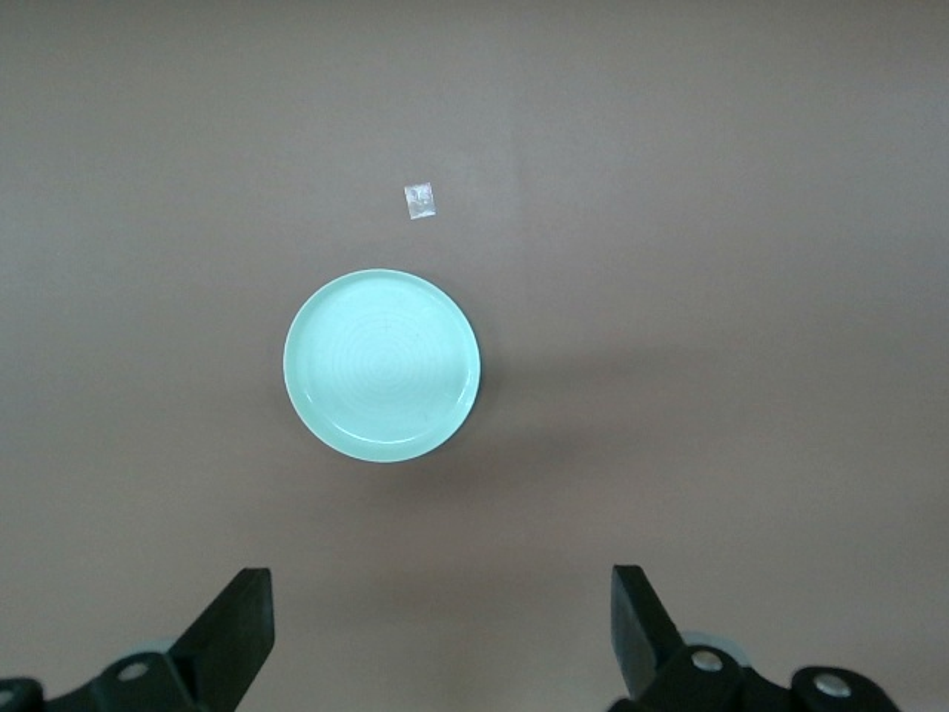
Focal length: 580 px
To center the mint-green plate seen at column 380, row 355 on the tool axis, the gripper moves 0.085 m left and 0.035 m up.
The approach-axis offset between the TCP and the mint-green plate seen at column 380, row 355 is 0.390 m.
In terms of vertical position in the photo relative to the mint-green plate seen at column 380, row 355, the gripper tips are further down.
